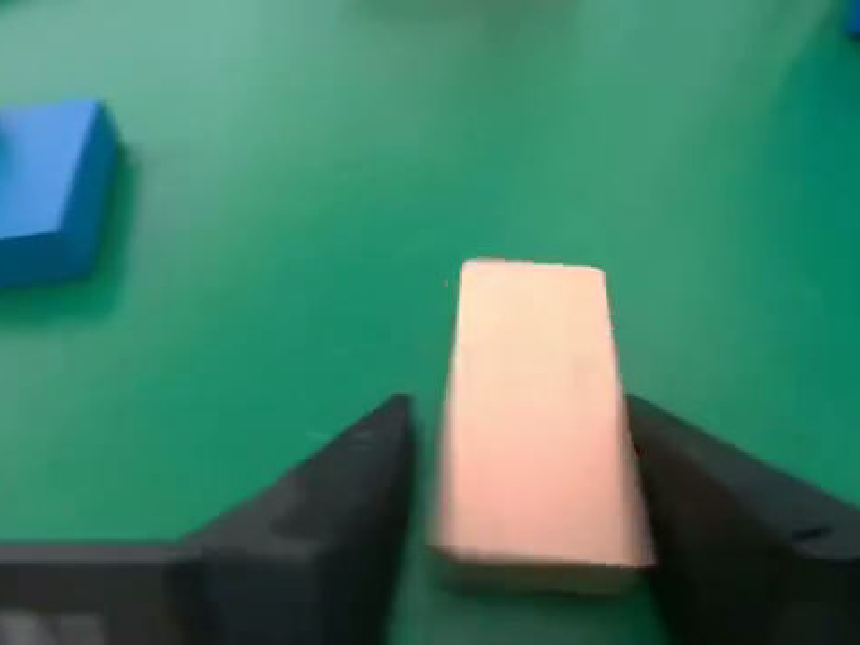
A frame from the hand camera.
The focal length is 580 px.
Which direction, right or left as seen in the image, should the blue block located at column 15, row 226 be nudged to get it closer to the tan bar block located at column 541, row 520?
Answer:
right
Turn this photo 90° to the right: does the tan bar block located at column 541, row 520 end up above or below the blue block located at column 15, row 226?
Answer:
below
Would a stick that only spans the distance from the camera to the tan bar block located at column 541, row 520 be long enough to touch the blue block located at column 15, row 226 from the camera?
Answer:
no
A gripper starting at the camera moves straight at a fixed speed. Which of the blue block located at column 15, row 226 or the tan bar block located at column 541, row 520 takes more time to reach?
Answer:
the blue block
